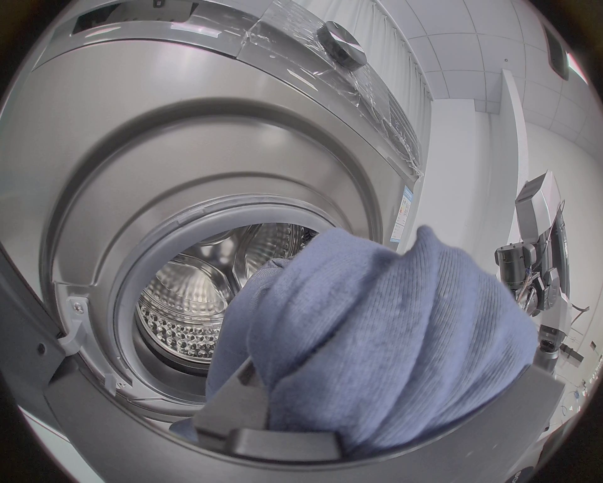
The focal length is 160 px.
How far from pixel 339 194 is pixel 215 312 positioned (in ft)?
1.54

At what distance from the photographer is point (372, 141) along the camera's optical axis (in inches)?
6.62

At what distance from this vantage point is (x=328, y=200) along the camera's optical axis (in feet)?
0.58

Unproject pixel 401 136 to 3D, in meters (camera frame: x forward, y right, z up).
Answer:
(0.193, 0.149, 0.155)

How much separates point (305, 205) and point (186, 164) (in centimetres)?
10.6

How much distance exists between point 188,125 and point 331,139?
0.395 feet

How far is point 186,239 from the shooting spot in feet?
0.32

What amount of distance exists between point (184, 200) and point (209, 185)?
0.067ft

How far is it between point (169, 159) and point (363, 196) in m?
0.21

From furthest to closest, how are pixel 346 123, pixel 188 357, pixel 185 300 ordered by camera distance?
pixel 185 300 → pixel 188 357 → pixel 346 123

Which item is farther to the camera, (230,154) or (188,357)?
(188,357)

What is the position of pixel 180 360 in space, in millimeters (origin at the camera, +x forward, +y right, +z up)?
(183, -190, -187)

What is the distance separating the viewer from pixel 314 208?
0.536 feet

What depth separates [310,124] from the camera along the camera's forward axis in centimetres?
12.1

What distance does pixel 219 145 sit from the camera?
0.10 meters

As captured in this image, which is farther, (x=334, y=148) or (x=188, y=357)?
(x=188, y=357)

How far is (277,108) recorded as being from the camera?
0.10m

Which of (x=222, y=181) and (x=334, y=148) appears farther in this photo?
(x=334, y=148)

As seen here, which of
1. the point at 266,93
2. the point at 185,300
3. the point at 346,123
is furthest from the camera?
the point at 185,300

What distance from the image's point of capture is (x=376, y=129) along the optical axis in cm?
16.4

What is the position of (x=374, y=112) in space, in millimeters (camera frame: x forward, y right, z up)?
(147, 85, 149)

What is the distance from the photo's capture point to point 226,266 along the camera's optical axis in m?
0.41

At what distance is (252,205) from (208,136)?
2.35 inches
